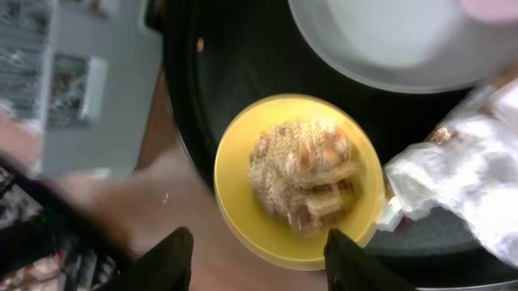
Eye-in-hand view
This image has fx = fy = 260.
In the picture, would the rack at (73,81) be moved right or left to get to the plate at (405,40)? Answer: right
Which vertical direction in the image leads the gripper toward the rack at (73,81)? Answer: up
